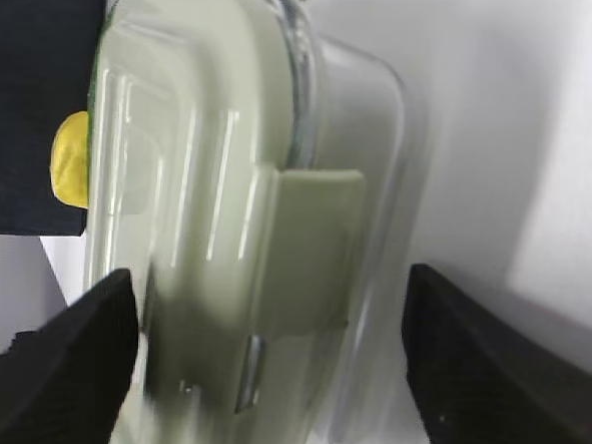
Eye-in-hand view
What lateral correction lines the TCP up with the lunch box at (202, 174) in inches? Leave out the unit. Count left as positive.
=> 0.5
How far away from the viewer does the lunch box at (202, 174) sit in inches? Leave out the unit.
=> 3.8
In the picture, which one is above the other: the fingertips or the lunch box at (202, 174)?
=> the lunch box at (202, 174)
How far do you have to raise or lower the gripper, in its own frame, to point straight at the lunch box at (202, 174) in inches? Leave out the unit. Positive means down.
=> -1.5
